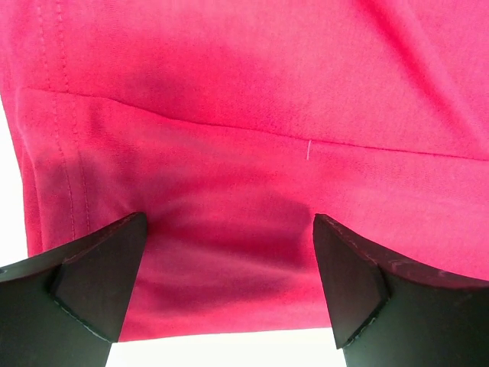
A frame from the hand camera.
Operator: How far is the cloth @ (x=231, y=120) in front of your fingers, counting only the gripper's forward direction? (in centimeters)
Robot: 2.4 centimeters.
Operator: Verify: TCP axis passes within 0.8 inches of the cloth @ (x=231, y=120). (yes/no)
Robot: No.
